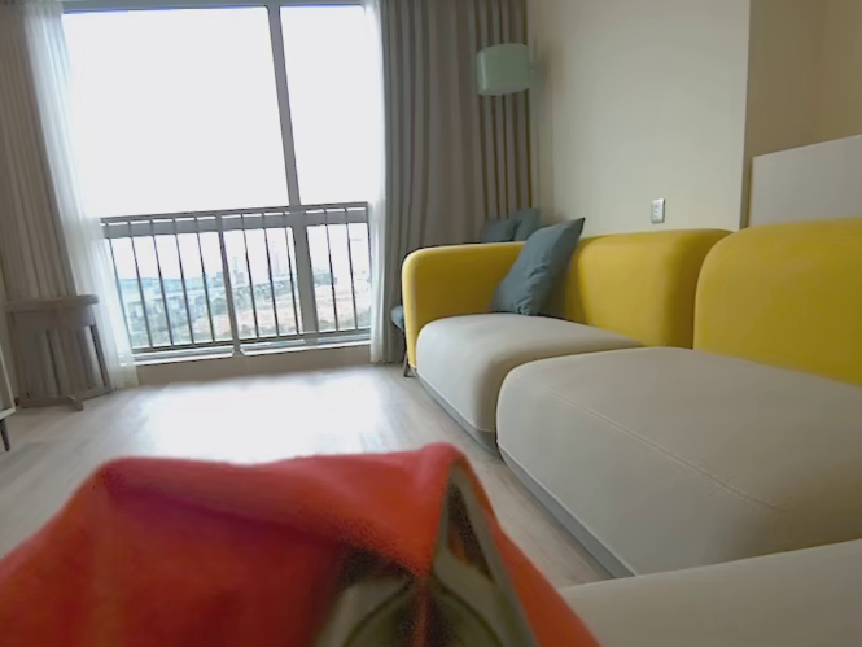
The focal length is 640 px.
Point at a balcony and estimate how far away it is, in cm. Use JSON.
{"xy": [236, 270], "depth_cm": 396.7}
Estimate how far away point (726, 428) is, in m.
1.013
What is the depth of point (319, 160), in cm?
396.9
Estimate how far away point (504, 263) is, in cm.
299.1
